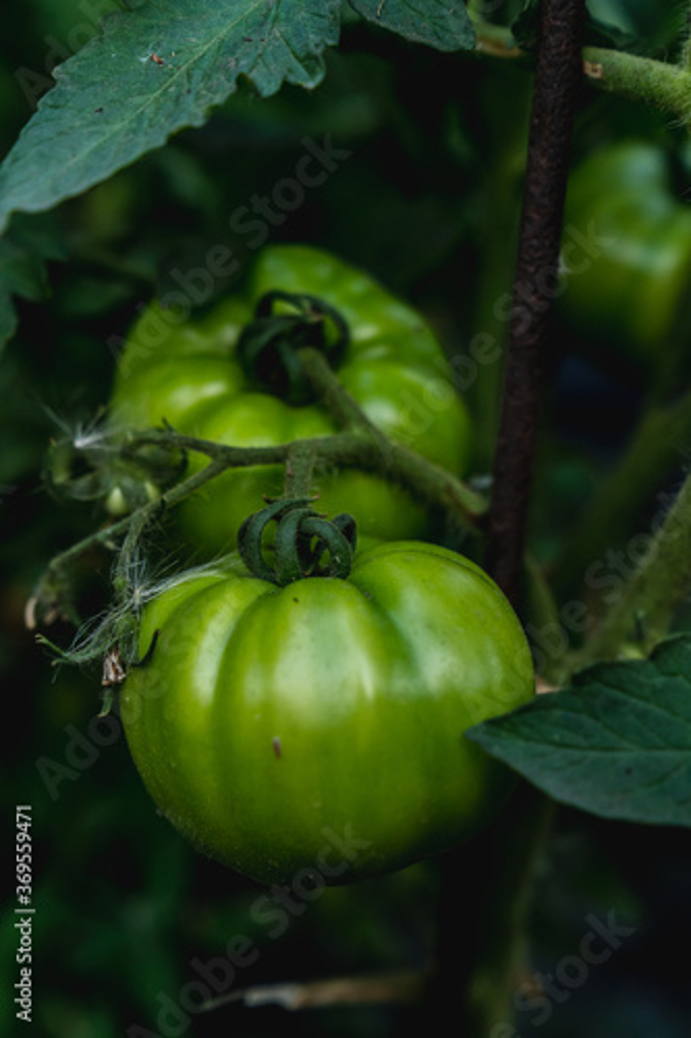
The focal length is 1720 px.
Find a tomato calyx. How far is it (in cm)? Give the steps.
Position in the image: (297, 542)
Opposite edges: (239, 540), (355, 544)
Size in pixels = sqrt((355 - 239)^2 + (544 - 540)^2) = 116 px
True size ≈ 2.4 cm
Distance from the camera = focal length * true size / size in pixels = 1720 * 2.4 / 116 = 35.6 cm
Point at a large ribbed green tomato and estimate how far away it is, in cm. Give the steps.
Position in the image: (326, 713)
Opposite edges: (131, 750), (530, 667)
Size in pixels = sqrt((530 - 131)^2 + (750 - 667)^2) = 408 px
True size ≈ 8.2 cm
Distance from the camera = focal length * true size / size in pixels = 1720 * 8.2 / 408 = 34.6 cm
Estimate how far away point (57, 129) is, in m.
0.335
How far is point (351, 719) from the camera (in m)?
0.335
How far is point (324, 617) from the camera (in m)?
0.343
